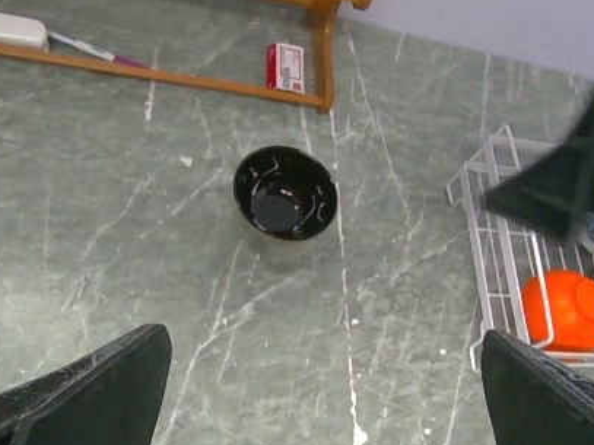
How wide should I open the fingers to get around the dark bowl at pixel column 282, row 188?
Answer: around 11.0 cm
Can I get the width of the red box at pixel column 286, row 57?
Answer: around 4.6 cm
What is the distance between the camera and the dark bowl at pixel column 282, row 188?
Answer: around 64.5 cm
